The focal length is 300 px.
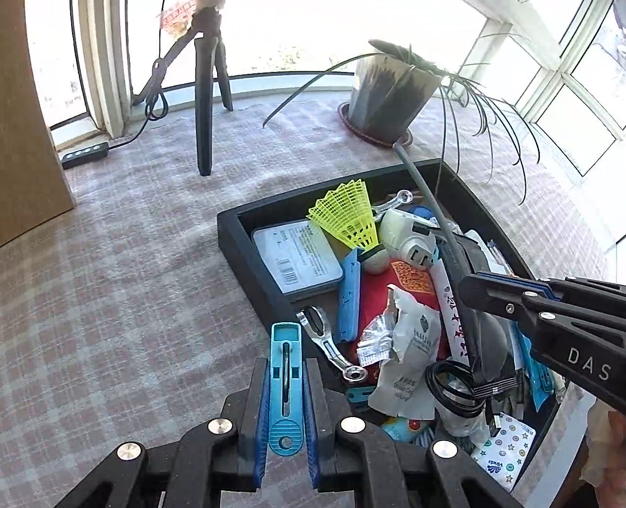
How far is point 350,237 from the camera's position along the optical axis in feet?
0.839

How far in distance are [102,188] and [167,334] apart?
192 mm

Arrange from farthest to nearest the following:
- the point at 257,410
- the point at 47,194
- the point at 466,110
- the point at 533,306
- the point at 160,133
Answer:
1. the point at 466,110
2. the point at 160,133
3. the point at 47,194
4. the point at 533,306
5. the point at 257,410

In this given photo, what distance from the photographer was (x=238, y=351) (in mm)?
219

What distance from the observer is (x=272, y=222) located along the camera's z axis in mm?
262

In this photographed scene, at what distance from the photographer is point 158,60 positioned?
0.242 m

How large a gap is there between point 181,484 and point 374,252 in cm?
22.1

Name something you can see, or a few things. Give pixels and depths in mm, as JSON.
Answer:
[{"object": "blue clip", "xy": [286, 388], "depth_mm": 98}]

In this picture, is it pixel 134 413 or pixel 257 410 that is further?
pixel 134 413

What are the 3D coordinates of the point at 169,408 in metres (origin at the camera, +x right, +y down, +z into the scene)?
(-0.105, 0.112, 0.179)

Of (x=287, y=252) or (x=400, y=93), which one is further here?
(x=400, y=93)

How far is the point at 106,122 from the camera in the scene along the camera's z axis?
0.298 metres

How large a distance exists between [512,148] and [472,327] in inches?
30.86

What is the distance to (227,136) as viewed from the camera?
35.7 centimetres

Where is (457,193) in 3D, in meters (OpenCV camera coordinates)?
(0.196, -0.086, 0.368)

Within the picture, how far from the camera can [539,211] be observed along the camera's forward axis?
53.3 cm

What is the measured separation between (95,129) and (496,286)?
0.457m

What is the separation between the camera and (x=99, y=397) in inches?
6.49
